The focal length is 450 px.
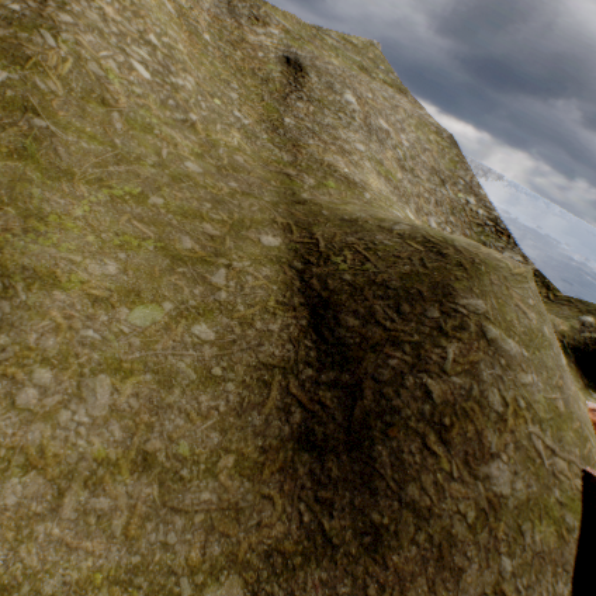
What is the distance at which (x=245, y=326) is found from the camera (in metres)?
19.5

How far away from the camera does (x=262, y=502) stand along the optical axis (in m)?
15.9

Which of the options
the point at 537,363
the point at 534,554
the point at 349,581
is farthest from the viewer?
the point at 537,363

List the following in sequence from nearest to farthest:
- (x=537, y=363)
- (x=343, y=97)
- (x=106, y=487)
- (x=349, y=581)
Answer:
(x=106, y=487)
(x=349, y=581)
(x=537, y=363)
(x=343, y=97)

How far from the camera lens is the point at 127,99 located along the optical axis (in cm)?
2506

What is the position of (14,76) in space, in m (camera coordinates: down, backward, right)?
(-10.88, -20.37, -13.90)

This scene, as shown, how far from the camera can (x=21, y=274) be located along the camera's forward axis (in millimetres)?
15746

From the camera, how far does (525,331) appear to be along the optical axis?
22.1m

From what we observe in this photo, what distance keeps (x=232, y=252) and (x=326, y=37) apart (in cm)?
5851

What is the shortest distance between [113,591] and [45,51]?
966 inches

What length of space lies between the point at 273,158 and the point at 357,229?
10.9 m

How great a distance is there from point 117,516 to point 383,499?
28.9 feet

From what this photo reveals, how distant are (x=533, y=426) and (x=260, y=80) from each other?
35.1 m

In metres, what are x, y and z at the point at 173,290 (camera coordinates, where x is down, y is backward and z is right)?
(-0.40, -19.15, -5.40)

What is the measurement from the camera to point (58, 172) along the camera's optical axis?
19364 millimetres

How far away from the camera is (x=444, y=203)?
4750cm

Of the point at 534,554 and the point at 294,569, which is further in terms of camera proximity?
the point at 534,554

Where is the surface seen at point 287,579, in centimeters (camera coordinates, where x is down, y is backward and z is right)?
(877, -1498, -38)

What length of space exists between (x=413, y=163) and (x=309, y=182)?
70.0 feet

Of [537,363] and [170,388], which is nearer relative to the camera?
[170,388]

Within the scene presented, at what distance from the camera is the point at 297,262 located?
22.9 metres

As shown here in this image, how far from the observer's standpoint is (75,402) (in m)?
14.8

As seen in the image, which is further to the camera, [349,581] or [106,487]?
[349,581]
